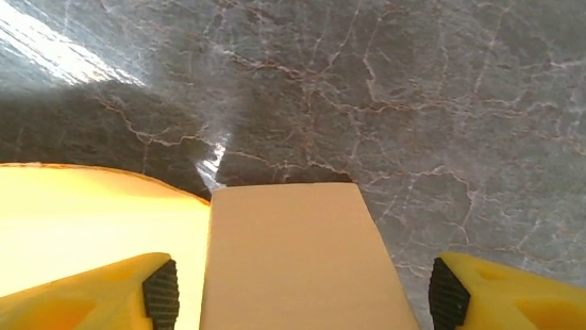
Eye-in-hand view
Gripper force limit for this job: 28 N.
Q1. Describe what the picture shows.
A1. Two yellow gripper fingers with dark pads flank a plain tan box-like object, beside a bright pale yellow item with a curved edge, on a dark grey marbled surface with pale veins.

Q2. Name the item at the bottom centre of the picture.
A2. A plain tan box-like object

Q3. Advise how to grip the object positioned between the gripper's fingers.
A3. Close the fingers gently and evenly on its opposite sides so that it isn't crushed.

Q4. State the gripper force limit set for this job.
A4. 28 N

